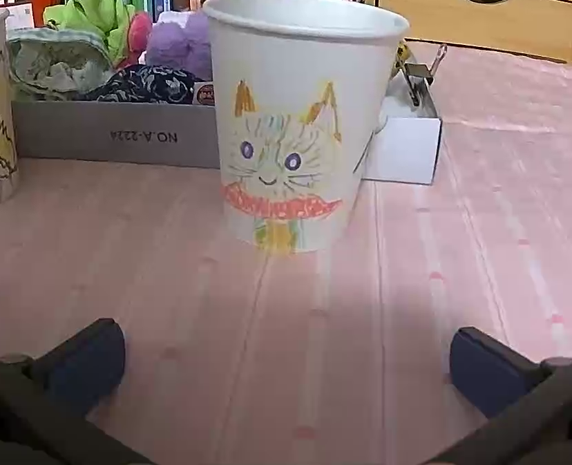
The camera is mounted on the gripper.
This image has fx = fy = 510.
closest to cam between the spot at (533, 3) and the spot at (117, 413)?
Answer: spot at (117, 413)
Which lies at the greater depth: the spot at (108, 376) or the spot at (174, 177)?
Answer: spot at (174, 177)
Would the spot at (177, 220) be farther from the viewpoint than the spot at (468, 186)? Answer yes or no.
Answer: No
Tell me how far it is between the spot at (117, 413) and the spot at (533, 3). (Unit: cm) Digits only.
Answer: 56.7
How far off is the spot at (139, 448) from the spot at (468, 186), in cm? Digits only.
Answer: 20.0
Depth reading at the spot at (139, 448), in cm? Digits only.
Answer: 12.8
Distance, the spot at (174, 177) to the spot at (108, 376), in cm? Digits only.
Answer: 13.5
